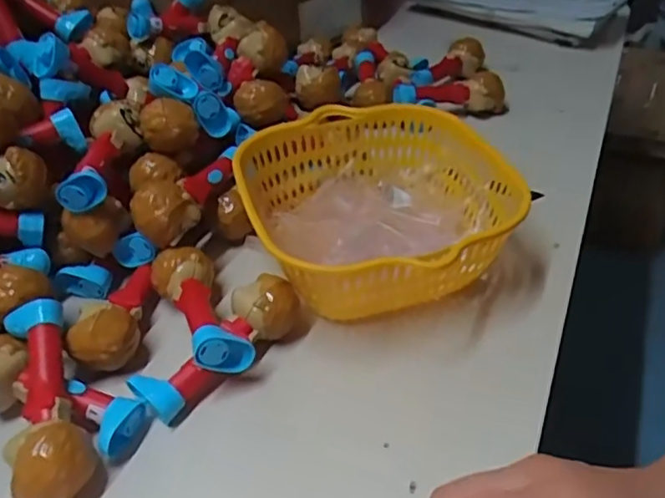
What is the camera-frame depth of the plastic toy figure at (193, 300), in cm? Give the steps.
Opposite edges: (169, 248), (233, 374)
Real span parallel to the image plane ≈ 9.6 cm
Span in the image = √((233 − 169)² + (374 − 248)²) = 141 px
Focal length ≈ 610 px
Depth = focal length × real span ÷ span in the image = 610 × 9.6 ÷ 141 = 41.5 cm
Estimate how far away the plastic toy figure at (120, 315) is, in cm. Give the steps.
Opposite edges: (152, 242), (83, 365)
Real span parallel to the image plane ≈ 10.0 cm
Span in the image = √((152 − 83)² + (365 − 242)²) = 141 px
Depth = focal length × real span ÷ span in the image = 610 × 10.0 ÷ 141 = 43.3 cm
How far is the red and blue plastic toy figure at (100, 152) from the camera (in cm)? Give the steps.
Opposite edges: (133, 106), (72, 213)
Real span parallel to the image plane ≈ 9.4 cm
Span in the image = √((133 − 72)² + (213 − 106)²) = 123 px
Depth = focal length × real span ÷ span in the image = 610 × 9.4 ÷ 123 = 46.6 cm
